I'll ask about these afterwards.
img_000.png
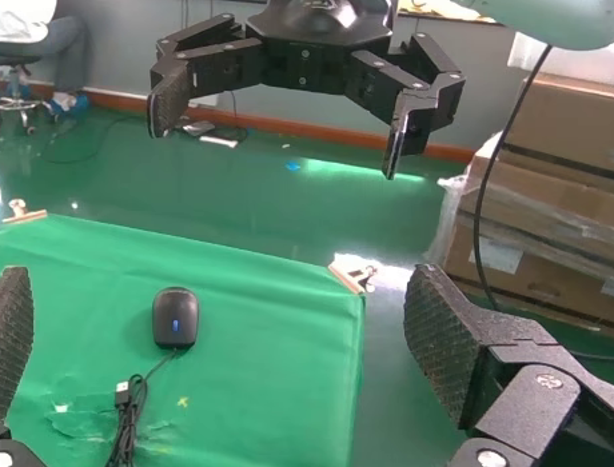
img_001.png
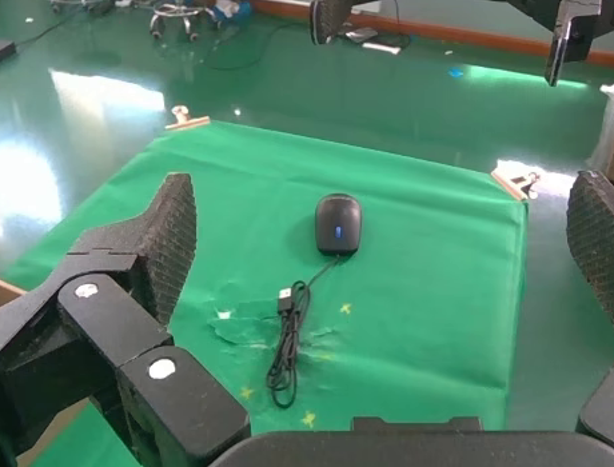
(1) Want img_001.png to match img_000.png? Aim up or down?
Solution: up
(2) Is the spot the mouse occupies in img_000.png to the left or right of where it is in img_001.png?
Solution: left
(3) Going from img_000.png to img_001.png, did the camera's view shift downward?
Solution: yes
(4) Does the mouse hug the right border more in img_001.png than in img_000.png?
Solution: yes
